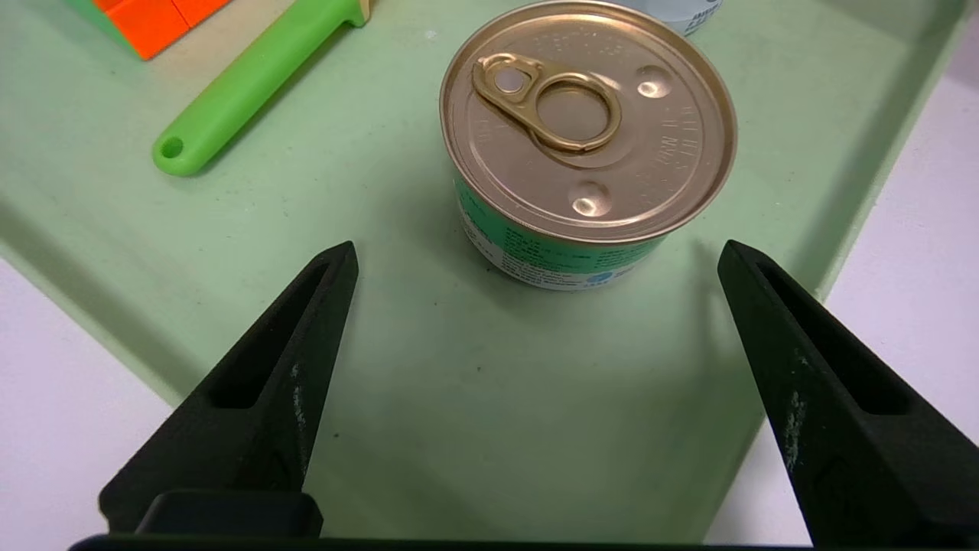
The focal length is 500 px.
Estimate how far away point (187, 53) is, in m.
0.162
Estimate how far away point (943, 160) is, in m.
0.175
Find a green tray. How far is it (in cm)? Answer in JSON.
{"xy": [541, 414], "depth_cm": 12.9}
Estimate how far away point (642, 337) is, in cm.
13.8
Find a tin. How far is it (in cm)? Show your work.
Pixel: (586, 108)
Edge pixels: (457, 168), (732, 109)
Apparent span = √((732 − 457)² + (168 − 109)²) = 281 px
Real span ≈ 6.1 cm
Distance = focal length × real span / apparent span = 500 × 6.1 / 281 = 10.9 cm
